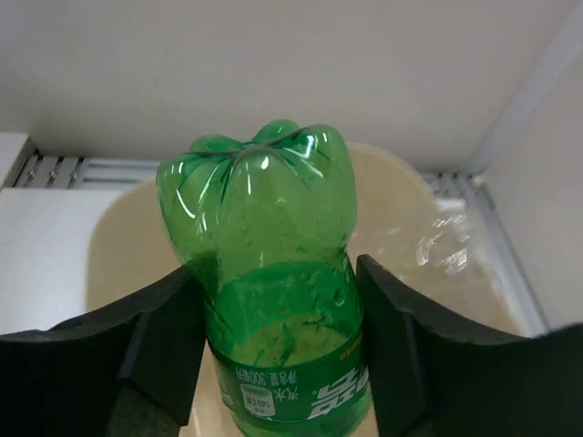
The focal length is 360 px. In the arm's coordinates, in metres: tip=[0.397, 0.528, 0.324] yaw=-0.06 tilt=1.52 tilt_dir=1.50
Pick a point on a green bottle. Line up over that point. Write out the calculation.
Green bottle: pixel (265, 228)
Where the gripper would land: (285, 261)
Error right in the image ≈ -0.011 m
Error up in the image ≈ -0.013 m (measured parallel to the ground, though from here the point appears above the landing spot)
Image right, in the arm's axes = (cos(yaw), sin(yaw)) = (cos(-0.06), sin(-0.06)) = (0.998, -0.060)
Image up, in the arm's axes = (-sin(yaw), cos(yaw)) = (0.060, 0.998)
Move = error right * image right + error up * image up = -0.011 * (0.998, -0.060) + (-0.013) * (0.060, 0.998) = (-0.012, -0.012) m
New position = tip + move = (0.397, 0.528) + (-0.012, -0.012) = (0.385, 0.516) m
Length of the move = sqrt((-0.012)^2 + (-0.012)^2) = 0.017 m
Already lined up (within 0.02 m)? 0.017 < 0.02, so yes
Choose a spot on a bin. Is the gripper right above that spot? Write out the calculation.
Bin: pixel (106, 241)
Where the gripper would land: (285, 261)
Error right in the image ≈ -0.093 m
Error up in the image ≈ 0.029 m
Image right, in the arm's axes = (cos(yaw), sin(yaw)) = (cos(-0.06), sin(-0.06)) = (0.998, -0.060)
Image up, in the arm's axes = (-sin(yaw), cos(yaw)) = (0.060, 0.998)
Move = error right * image right + error up * image up = -0.093 * (0.998, -0.060) + 0.029 * (0.060, 0.998) = (-0.091, 0.035) m
New position = tip + move = (0.397, 0.528) + (-0.091, 0.035) = (0.306, 0.563) m
Length of the move = sqrt((-0.091)^2 + 0.035^2) = 0.097 m
Lined up (within 0.02 m)? 0.097 >= 0.02, so no
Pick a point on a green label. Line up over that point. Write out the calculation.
Green label: pixel (296, 401)
Where the gripper would land: (285, 261)
Error right in the image ≈ 0.004 m
Error up in the image ≈ -0.054 m
Image right, in the arm's axes = (cos(yaw), sin(yaw)) = (cos(-0.06), sin(-0.06)) = (0.998, -0.060)
Image up, in the arm's axes = (-sin(yaw), cos(yaw)) = (0.060, 0.998)
Move = error right * image right + error up * image up = 0.004 * (0.998, -0.060) + (-0.054) * (0.060, 0.998) = (0.001, -0.054) m
New position = tip + move = (0.397, 0.528) + (0.001, -0.054) = (0.398, 0.474) m
Length of the move = sqrt(0.001^2 + (-0.054)^2) = 0.054 m
Already lined up (within 0.02 m)? 0.054 >= 0.02, so no
